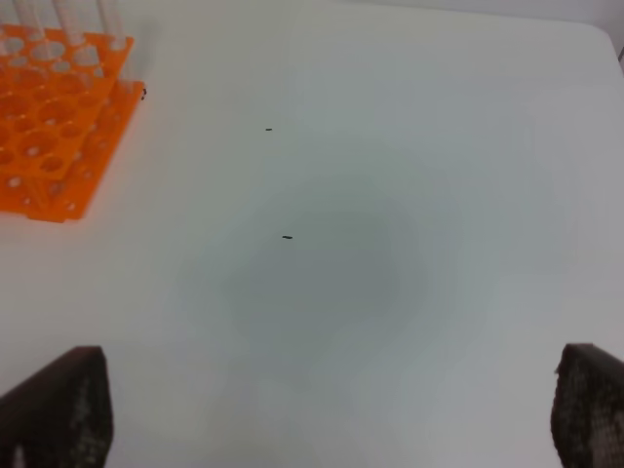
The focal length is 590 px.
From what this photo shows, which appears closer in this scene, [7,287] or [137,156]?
[7,287]

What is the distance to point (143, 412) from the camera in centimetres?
36.2

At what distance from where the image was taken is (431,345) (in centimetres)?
39.8

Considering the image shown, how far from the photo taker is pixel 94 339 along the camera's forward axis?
1.289 feet

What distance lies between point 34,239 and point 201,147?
0.153m

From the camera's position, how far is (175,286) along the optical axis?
16.61 inches

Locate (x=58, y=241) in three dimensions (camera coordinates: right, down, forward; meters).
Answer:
(-0.189, 0.005, 0.445)

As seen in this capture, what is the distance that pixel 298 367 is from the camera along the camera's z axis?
1.261ft

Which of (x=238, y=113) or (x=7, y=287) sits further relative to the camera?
(x=238, y=113)

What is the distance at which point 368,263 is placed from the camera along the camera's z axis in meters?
0.440

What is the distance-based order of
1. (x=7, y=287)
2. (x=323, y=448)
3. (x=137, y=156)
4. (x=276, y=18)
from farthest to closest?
(x=276, y=18) → (x=137, y=156) → (x=7, y=287) → (x=323, y=448)

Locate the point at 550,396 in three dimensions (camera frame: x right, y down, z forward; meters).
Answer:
(0.149, 0.102, 0.377)

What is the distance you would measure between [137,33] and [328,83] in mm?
211

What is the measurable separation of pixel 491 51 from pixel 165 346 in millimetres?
455

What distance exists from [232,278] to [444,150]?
0.224 meters

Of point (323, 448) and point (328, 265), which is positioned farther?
point (328, 265)

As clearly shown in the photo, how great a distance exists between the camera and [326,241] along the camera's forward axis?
0.453m

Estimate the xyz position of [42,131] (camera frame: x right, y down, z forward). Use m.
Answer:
(-0.196, -0.075, 0.434)

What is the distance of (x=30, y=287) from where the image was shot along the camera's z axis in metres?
0.418

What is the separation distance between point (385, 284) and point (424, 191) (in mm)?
103

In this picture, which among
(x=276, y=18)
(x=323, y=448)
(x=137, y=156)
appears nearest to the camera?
(x=323, y=448)

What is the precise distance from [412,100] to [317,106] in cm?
9.2

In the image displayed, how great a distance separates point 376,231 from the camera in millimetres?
462
